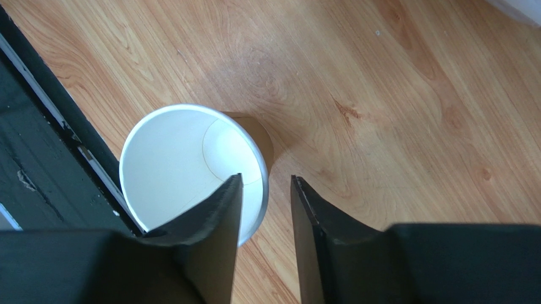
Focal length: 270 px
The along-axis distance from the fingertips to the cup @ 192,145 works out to 5.8cm.
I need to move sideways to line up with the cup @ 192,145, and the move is 5.8cm left.
